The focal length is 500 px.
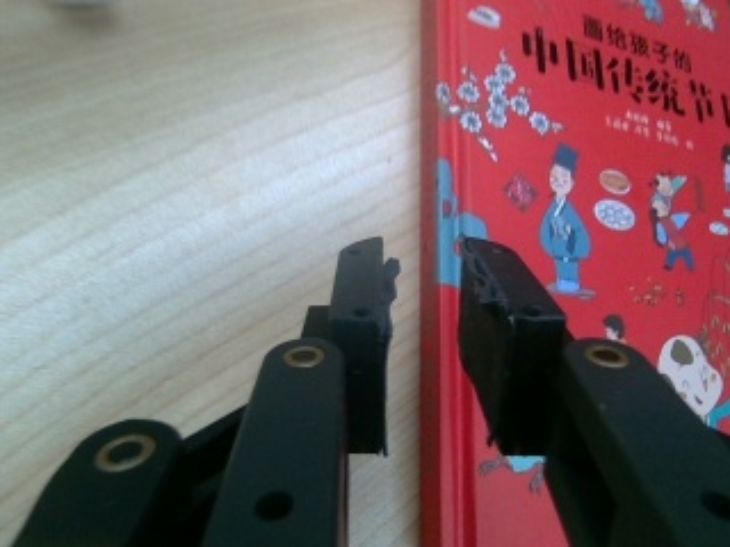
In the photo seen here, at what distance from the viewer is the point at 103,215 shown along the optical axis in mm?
119

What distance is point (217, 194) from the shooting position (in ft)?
0.42

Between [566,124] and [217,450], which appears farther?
[566,124]

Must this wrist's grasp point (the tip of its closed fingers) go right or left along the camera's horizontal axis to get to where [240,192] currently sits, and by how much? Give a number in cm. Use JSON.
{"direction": "left", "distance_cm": 4.5}

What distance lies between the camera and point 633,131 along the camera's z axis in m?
0.17

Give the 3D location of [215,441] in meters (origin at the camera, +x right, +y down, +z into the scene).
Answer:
(-0.021, 0.023, 0.069)

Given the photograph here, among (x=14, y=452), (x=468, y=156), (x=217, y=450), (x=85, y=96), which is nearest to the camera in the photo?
(x=217, y=450)

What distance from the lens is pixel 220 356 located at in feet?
0.40

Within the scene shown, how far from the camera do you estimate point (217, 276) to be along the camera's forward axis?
0.12 metres

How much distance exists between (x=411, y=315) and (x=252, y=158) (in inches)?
2.42

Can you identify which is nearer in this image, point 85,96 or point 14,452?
point 14,452

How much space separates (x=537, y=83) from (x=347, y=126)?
2.62 inches

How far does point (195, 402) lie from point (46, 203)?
0.188 ft

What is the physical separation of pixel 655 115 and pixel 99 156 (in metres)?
0.18

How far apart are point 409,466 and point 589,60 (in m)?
0.15

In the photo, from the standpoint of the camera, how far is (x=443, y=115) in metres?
0.15

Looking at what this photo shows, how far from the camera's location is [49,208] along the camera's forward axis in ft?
0.38

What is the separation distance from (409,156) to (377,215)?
23 millimetres

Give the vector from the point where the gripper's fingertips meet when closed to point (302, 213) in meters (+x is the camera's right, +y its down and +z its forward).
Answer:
(-0.029, -0.018, 0.024)

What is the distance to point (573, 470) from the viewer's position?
0.231 feet

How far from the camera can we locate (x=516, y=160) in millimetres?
151

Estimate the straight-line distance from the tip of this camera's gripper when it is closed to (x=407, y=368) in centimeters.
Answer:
3.4

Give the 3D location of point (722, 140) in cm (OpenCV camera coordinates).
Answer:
(14.0, -5.2, 18.9)

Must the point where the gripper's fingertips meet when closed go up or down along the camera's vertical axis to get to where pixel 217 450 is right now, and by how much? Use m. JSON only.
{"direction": "down", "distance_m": 0.023}

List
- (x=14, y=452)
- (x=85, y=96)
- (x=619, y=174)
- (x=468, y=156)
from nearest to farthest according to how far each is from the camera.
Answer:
(x=14, y=452) < (x=85, y=96) < (x=468, y=156) < (x=619, y=174)

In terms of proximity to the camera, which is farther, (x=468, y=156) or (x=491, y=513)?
(x=468, y=156)

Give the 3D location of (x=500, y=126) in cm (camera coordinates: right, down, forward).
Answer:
(4.2, -4.5, 15.2)
